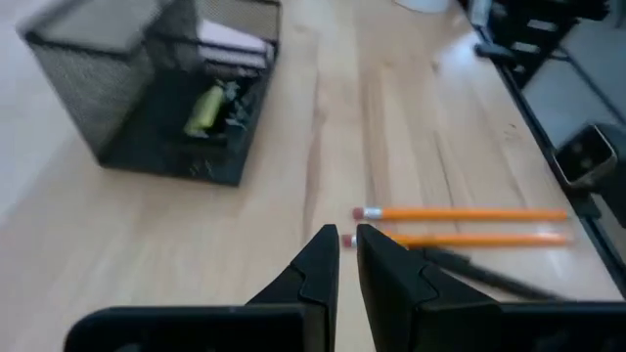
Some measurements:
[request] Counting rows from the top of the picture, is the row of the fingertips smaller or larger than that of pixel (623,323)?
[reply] Smaller.
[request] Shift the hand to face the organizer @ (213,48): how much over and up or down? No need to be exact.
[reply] Left 4 inches and up 3 inches.
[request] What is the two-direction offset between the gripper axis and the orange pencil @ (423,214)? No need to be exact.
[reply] Right 3 inches and down 2 inches.
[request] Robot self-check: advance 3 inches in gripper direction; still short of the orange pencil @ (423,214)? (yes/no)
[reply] Yes.
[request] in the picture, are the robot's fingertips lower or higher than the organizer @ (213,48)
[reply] Lower.
